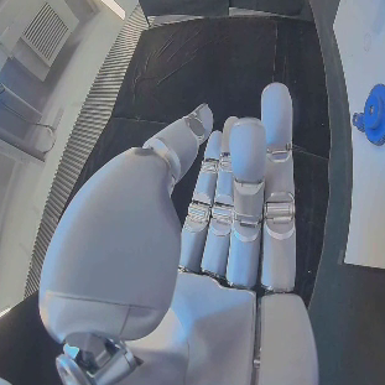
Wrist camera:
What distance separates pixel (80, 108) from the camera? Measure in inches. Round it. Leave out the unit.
48

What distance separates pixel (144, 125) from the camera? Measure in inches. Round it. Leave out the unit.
37

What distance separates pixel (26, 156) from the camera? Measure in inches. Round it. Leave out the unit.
44

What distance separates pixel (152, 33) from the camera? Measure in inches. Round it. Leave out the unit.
42

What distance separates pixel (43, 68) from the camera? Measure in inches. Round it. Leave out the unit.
49

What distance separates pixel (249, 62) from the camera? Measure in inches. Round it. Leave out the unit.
32

